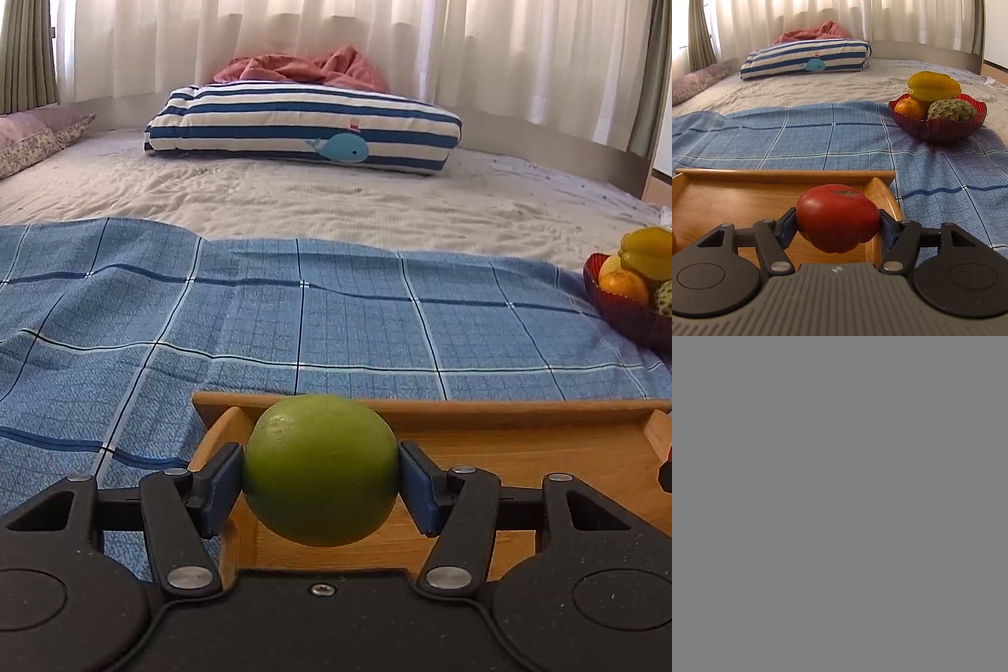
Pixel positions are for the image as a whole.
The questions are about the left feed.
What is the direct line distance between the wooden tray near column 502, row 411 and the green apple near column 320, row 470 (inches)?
Straight line: 7.3 in.

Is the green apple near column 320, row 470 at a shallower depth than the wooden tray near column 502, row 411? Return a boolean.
true

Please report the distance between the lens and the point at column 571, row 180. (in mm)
Close to 1186 mm.

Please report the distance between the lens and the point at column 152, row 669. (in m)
I'd say 0.039 m.

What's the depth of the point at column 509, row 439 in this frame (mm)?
About 269 mm.

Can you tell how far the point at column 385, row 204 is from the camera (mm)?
That's 701 mm.

